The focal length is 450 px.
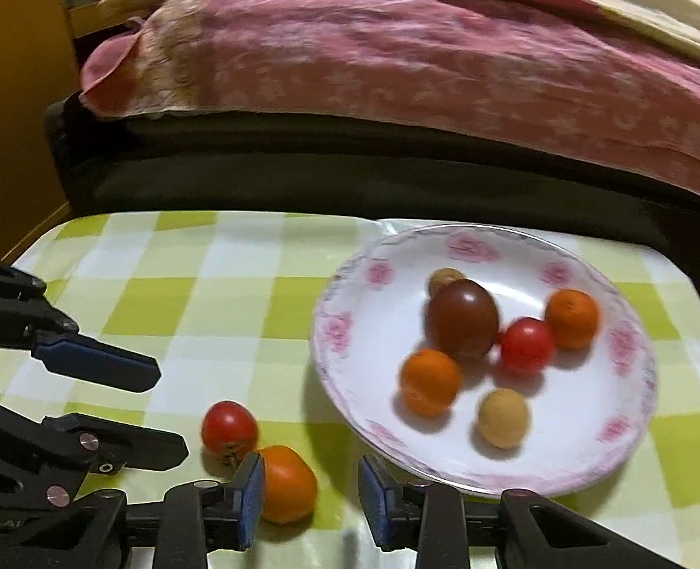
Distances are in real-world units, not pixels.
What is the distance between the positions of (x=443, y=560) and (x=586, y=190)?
1.036ft

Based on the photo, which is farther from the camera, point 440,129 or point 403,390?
point 440,129

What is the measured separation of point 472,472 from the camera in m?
0.174

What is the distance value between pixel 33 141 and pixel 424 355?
82.3 cm

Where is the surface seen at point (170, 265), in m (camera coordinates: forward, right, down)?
(0.314, -0.132, -0.017)

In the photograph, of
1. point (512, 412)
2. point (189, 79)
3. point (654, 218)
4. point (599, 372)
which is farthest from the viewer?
point (189, 79)

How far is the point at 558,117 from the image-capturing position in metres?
0.289

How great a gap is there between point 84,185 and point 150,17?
17.5 centimetres

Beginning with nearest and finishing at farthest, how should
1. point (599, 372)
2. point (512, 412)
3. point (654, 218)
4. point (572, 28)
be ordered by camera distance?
point (512, 412)
point (599, 372)
point (572, 28)
point (654, 218)

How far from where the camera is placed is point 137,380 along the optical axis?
17.6 cm

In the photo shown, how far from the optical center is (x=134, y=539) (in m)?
0.075

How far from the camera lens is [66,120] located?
34.0 centimetres

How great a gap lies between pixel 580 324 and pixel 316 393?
14.7 centimetres

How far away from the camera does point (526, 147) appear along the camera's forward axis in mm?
306

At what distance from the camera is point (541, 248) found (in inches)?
10.60

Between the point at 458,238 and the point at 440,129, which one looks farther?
the point at 440,129

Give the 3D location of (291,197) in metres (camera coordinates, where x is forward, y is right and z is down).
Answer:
(0.358, -0.046, -0.071)

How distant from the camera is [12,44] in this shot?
1.803 feet

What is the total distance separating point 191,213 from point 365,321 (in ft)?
0.635

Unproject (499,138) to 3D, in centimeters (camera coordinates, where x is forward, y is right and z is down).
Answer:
(30.9, 11.0, -11.1)

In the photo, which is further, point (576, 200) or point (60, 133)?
point (60, 133)

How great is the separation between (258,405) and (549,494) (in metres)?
0.148

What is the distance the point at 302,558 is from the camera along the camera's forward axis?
0.160 meters
